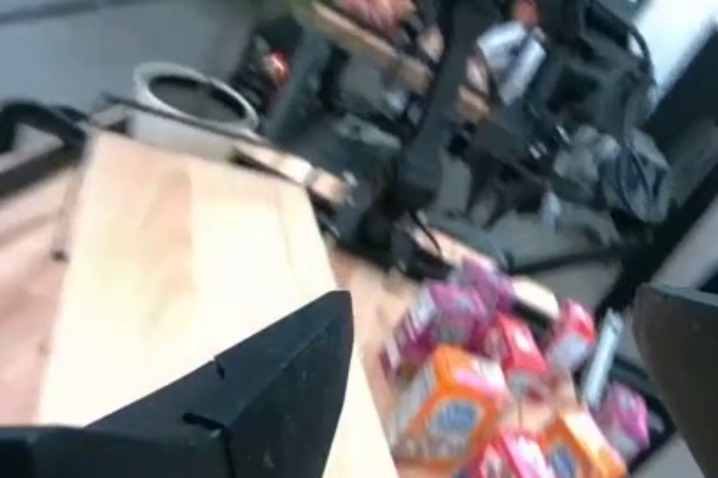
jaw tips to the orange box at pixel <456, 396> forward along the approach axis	33.3 centimeters.
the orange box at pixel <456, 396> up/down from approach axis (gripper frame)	27.6 centimeters down.
